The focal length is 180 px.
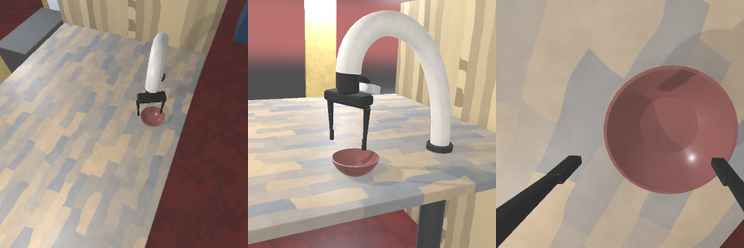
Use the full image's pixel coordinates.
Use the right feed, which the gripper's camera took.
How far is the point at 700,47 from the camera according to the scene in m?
0.178

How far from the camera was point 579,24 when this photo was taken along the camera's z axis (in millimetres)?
204

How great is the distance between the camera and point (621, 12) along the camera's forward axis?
191mm

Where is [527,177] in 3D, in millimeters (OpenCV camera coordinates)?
(-112, 71, 269)

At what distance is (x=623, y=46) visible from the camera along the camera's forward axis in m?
0.198

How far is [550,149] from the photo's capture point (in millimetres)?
250

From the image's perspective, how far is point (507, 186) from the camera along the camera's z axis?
0.915 feet

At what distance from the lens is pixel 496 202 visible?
0.952ft

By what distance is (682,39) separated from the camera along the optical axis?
181mm

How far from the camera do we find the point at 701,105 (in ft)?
0.590

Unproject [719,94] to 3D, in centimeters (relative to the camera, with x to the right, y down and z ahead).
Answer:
(9.5, -2.9, 14.8)

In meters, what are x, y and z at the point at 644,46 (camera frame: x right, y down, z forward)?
(0.031, -0.084, 0.193)
